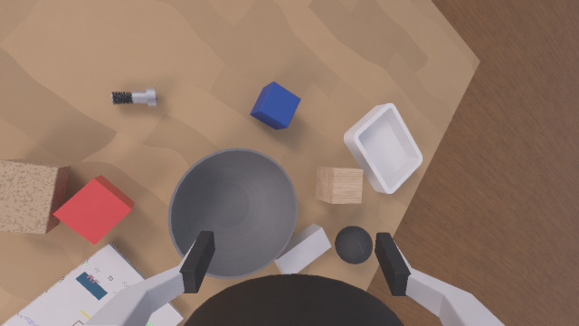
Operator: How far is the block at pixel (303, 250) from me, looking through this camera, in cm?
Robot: 42.8 centimeters
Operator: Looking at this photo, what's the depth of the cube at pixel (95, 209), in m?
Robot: 0.306 meters
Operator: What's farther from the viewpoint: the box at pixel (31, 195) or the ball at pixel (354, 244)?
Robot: The ball
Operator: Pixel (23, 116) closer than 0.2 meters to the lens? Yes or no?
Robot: No
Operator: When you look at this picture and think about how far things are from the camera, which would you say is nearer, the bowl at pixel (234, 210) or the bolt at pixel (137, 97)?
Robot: The bolt
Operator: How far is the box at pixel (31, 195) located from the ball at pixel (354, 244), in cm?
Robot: 37.8 centimeters
